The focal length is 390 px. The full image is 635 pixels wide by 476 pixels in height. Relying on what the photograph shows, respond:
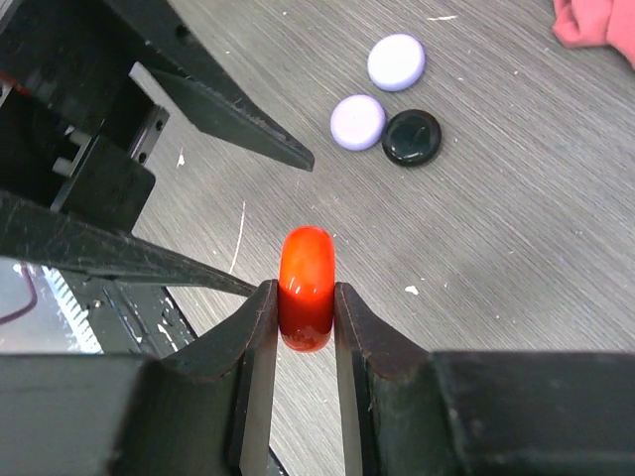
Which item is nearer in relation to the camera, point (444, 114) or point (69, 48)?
point (69, 48)

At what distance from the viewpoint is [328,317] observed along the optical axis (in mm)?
138

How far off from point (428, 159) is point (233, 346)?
27.7cm

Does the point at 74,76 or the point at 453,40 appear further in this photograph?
the point at 453,40

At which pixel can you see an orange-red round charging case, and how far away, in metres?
(306,278), 0.133 metres

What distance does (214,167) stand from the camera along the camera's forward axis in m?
0.41

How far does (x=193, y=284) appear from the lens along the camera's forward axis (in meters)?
0.17

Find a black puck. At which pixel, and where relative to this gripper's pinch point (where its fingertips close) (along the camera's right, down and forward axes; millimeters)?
[412,137], offset (84, -104, 169)

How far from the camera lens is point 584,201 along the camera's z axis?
0.29 meters

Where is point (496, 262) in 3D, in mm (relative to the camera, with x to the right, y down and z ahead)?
(145, 15, 304)

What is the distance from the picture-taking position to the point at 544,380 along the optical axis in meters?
0.03

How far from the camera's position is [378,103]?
0.34 metres

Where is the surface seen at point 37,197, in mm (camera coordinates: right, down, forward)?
(-114, -18, 159)

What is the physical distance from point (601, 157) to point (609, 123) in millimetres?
26

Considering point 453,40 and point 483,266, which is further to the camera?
point 453,40

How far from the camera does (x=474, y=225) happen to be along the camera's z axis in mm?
313

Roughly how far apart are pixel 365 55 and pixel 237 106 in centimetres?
23.8

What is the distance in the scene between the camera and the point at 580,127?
29.4cm

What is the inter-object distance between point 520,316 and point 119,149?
29.0 cm
